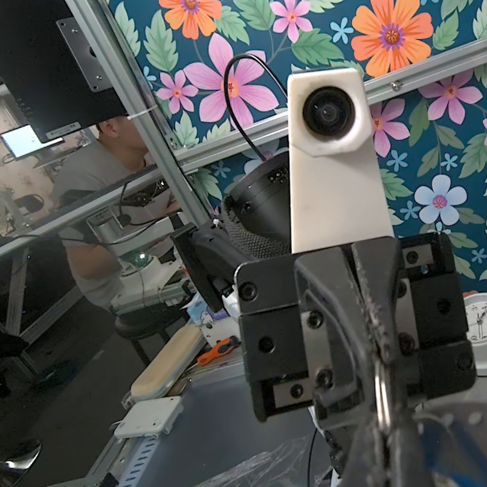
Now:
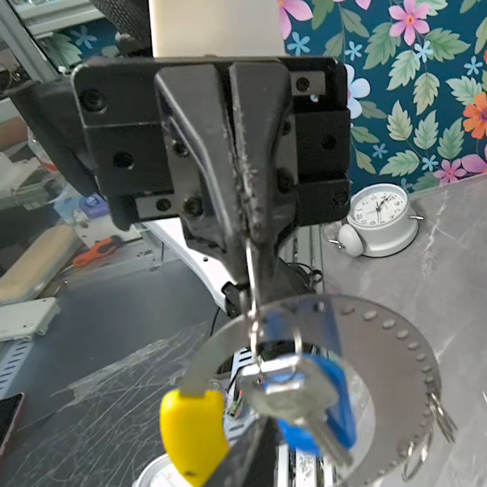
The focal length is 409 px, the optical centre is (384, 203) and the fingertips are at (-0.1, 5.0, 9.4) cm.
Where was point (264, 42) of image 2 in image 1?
[377, 225]
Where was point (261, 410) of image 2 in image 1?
out of view
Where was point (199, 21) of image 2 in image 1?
[326, 217]
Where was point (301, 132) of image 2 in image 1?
[416, 296]
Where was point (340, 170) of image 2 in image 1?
[458, 334]
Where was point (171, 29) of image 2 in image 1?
[306, 229]
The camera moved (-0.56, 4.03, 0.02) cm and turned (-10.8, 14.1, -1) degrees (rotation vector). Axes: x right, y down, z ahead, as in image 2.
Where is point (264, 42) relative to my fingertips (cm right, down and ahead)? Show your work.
Same point in image 1: (377, 225)
Lens distortion: small, but non-square pixels can throw off triangulation
Depth by eye ≈ 16.9 cm
Right of the camera ≈ -5.0 cm
Down from the camera ≈ -6.3 cm
Offset = (right, down, depth) - fingertips = (-5.0, -6.3, 16.9) - (-0.1, 5.0, 9.4) = (-4.9, -11.3, 7.5) cm
Between the fingers? no
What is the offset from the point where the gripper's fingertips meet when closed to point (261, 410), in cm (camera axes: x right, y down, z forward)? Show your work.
Same point in image 1: out of view, so can't triangulate
Depth by eye ≈ 9.8 cm
Right of the camera ≈ -3.0 cm
Down from the camera ≈ 4.7 cm
Offset = (right, down, depth) - fingertips = (-3.0, 4.7, 9.8) - (-0.1, 5.0, 9.4) = (-2.9, -0.3, 0.4) cm
Between the fingers? maybe
